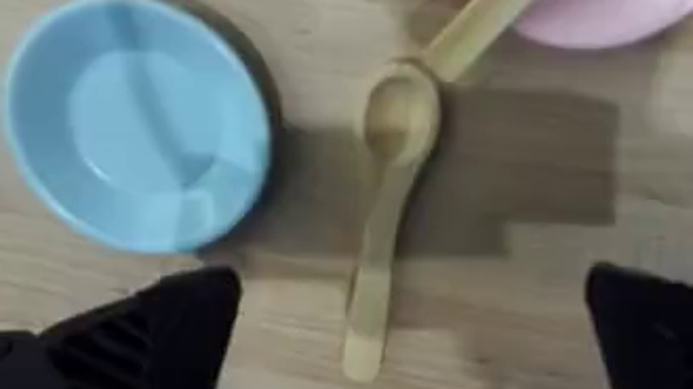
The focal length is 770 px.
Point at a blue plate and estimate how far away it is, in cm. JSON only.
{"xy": [135, 114], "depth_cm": 23.0}
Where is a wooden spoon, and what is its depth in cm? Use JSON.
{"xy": [403, 116], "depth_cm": 22.8}
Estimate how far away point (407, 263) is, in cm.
25.0
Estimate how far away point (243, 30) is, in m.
0.22
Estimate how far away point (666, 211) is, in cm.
23.6
